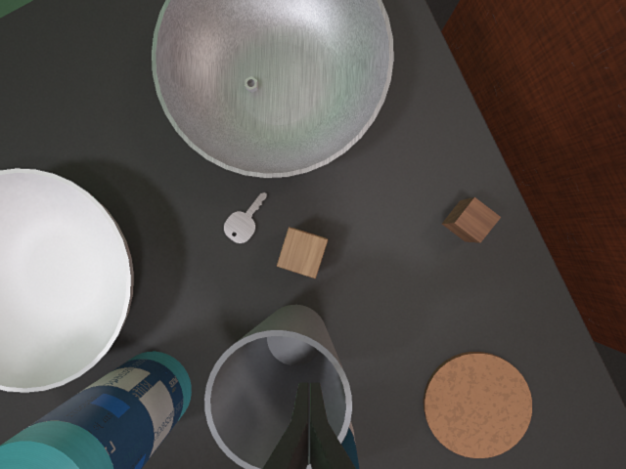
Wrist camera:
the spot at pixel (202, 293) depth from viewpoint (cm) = 25.4
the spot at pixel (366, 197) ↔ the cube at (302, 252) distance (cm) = 7.3
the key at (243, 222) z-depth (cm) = 24.9
